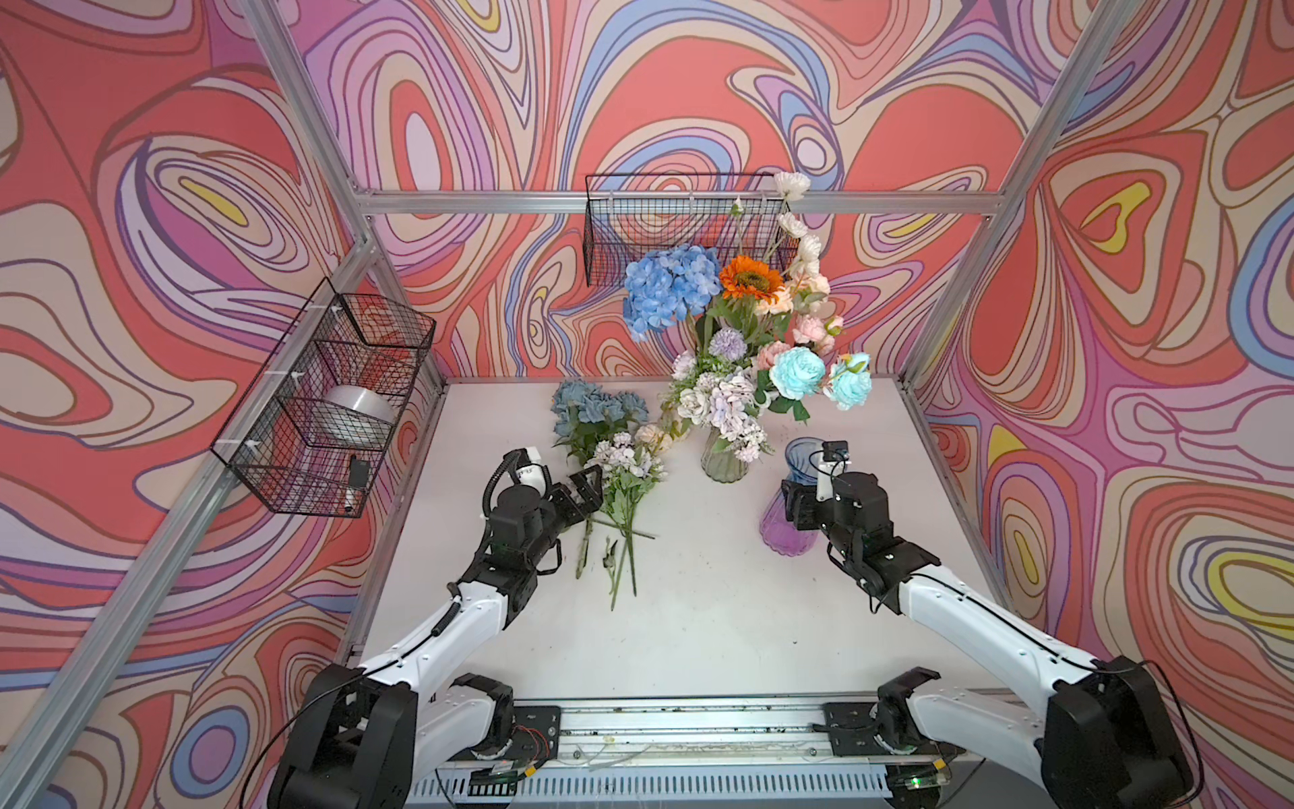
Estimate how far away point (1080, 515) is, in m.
0.775
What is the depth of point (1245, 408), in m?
0.561
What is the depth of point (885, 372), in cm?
130.4
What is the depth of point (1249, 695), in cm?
55.7
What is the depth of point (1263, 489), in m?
0.543
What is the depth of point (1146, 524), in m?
0.671
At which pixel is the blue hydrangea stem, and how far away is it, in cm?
(666, 286), 72.2 cm
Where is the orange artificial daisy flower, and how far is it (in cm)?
(743, 275), 77.1 cm
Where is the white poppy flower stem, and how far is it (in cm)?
(791, 184), 76.7 cm
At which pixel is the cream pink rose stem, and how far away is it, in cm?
(803, 292), 85.3 cm
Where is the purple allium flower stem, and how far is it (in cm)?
(727, 343), 82.2 cm
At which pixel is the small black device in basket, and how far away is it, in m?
(358, 473), 0.741 m
